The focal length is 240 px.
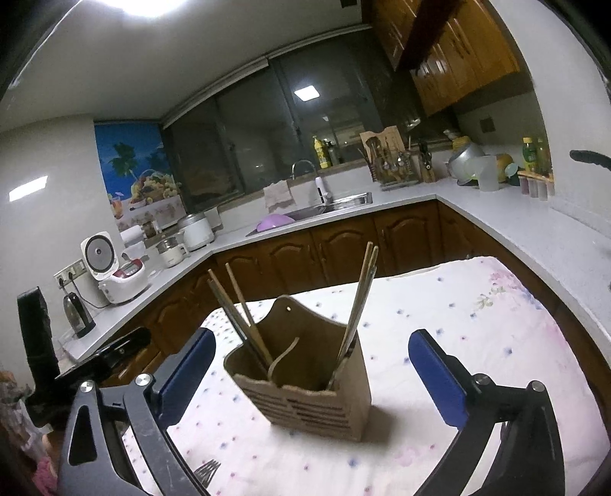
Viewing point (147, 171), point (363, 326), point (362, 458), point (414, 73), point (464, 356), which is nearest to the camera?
point (362, 458)

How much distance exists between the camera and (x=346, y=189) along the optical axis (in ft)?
5.46

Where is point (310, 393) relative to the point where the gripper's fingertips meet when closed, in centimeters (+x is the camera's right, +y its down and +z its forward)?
(-0.1, 9.0, 7.2)

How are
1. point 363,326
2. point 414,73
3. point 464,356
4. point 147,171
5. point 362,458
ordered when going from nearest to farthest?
1. point 362,458
2. point 464,356
3. point 363,326
4. point 414,73
5. point 147,171

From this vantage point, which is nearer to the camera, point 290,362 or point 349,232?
point 290,362

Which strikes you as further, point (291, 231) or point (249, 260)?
point (249, 260)

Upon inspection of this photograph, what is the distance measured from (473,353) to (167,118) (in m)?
2.88

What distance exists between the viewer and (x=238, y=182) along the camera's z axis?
2018mm

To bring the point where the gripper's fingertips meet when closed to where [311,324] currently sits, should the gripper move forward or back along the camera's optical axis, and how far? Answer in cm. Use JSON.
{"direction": "forward", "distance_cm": 11.7}

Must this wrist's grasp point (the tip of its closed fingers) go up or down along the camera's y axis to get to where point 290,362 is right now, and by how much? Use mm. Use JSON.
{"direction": "down", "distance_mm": 72}

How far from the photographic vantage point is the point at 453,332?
0.33 metres

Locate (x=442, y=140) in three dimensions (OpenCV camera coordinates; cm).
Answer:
(100.3, -92.1, 141.0)

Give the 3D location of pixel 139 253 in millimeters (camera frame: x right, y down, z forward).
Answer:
(-1282, -64, 1430)

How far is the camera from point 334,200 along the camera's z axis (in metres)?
1.68

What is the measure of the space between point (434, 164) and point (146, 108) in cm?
254.1

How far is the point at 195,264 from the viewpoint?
134.0cm

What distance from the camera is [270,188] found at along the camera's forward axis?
70.20 inches

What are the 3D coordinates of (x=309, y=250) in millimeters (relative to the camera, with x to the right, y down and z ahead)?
(-2, -68, 1345)

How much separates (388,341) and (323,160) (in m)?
1.54

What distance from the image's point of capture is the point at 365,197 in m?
1.44

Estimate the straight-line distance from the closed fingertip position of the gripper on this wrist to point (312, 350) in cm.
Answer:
14.6

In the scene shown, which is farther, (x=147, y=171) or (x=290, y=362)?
(x=147, y=171)

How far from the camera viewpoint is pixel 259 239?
4.529ft

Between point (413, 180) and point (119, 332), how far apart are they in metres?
1.89

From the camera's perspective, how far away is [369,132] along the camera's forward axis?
4.548 ft

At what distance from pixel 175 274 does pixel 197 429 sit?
1.10 metres

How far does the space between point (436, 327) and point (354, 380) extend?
226 millimetres
